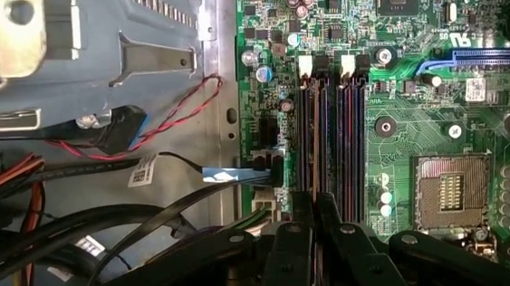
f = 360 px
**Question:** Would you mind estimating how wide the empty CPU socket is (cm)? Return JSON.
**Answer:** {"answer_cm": 4.1}

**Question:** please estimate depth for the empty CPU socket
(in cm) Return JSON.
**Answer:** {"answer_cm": 20.3}

